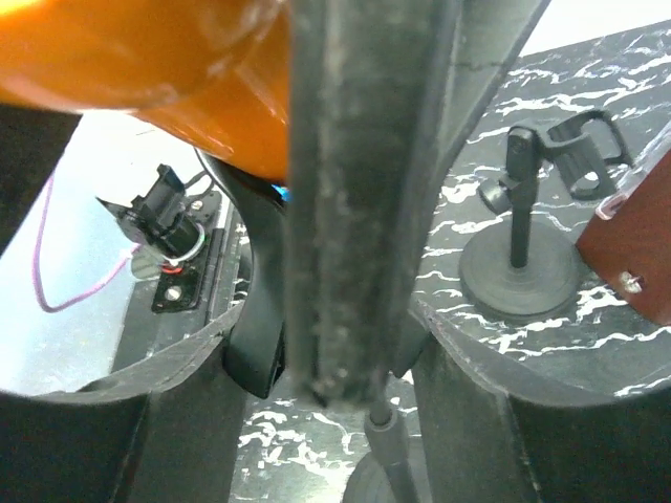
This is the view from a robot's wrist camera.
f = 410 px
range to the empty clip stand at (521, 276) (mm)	399
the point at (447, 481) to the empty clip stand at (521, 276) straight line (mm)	338
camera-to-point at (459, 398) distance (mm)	89
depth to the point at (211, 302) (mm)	521
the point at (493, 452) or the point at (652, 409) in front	point at (652, 409)
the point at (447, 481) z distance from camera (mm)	100
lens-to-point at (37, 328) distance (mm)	588
